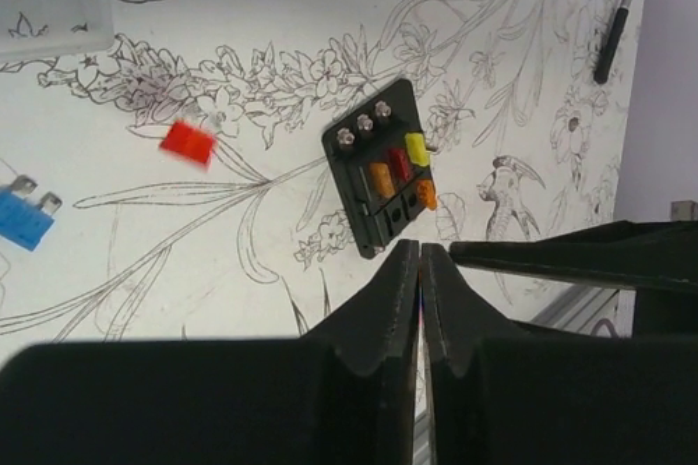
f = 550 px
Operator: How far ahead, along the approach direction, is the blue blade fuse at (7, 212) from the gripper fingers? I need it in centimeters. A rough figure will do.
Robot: 2 centimeters.
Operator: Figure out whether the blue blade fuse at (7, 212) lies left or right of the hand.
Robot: Left.
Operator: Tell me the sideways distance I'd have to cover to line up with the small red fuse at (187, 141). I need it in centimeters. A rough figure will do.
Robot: Left 9 centimeters.
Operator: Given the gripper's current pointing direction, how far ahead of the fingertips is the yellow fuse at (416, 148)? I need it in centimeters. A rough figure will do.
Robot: 12 centimeters.
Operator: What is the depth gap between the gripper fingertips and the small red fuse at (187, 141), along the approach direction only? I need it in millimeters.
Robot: 72 millimeters.
